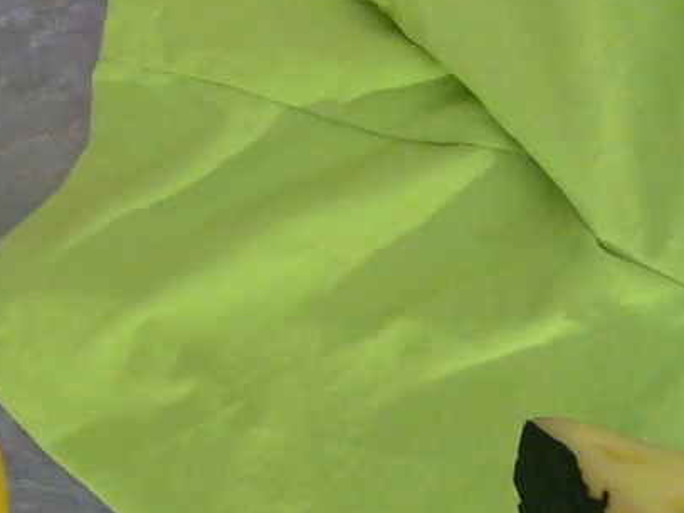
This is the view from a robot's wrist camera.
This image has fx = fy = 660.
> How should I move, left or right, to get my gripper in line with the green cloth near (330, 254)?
right
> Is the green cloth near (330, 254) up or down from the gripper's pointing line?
down
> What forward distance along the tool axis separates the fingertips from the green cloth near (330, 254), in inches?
6.9 inches
